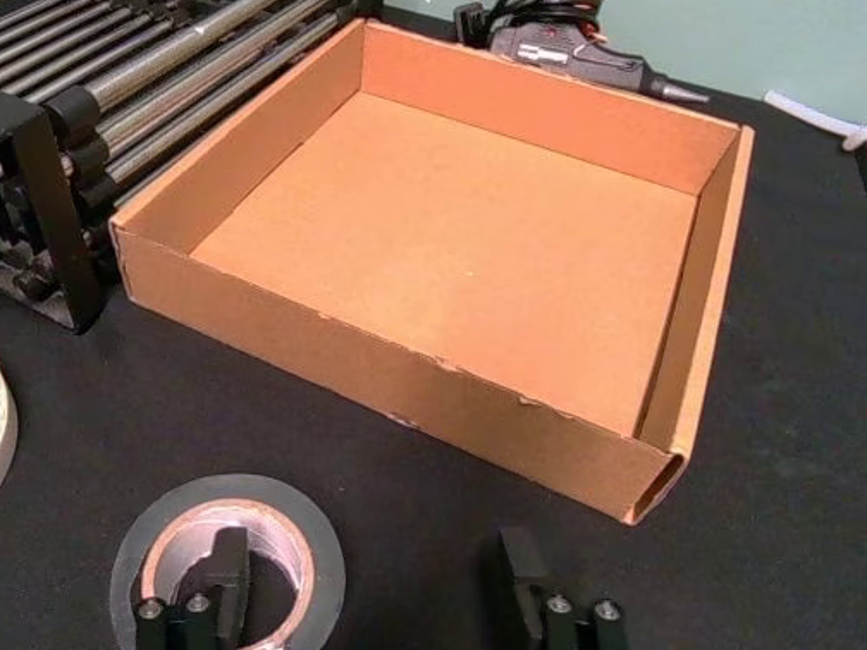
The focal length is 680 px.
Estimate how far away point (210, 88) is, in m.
0.282
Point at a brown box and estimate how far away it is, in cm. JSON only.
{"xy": [449, 253], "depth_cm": 29.3}
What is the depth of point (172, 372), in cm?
24.5
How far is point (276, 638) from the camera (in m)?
0.169
